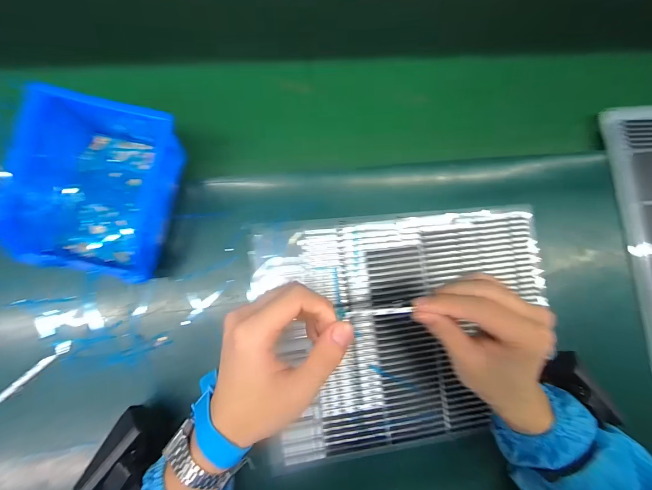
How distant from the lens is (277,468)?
30.6 cm

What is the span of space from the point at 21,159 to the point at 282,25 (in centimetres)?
41.0

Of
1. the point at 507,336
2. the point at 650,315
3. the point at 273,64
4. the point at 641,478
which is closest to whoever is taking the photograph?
the point at 507,336

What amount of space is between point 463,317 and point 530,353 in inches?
1.95

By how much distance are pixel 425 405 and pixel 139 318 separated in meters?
0.296

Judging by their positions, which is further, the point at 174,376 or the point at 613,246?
the point at 613,246

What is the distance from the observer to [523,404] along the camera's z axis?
25.4cm

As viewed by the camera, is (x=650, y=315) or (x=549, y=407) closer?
(x=549, y=407)

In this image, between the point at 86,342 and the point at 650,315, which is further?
the point at 650,315

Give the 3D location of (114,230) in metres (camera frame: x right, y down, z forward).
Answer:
(-0.195, -0.014, 0.299)

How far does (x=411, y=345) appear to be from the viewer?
331 millimetres

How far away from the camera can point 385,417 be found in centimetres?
32.5

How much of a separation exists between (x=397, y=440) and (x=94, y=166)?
0.392 meters

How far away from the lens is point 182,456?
239mm

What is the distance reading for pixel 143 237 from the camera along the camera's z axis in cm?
31.1

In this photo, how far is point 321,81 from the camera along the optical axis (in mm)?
521

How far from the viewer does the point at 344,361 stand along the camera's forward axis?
327 mm

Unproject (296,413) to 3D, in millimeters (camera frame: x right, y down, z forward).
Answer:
(-20, 118, 228)

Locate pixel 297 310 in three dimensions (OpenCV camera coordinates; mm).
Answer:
(-19, 45, 225)

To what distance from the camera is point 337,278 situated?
33.5 centimetres

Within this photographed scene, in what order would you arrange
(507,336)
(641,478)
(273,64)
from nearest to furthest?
(507,336) < (641,478) < (273,64)

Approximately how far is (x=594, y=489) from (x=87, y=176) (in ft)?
1.727

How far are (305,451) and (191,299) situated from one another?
183mm
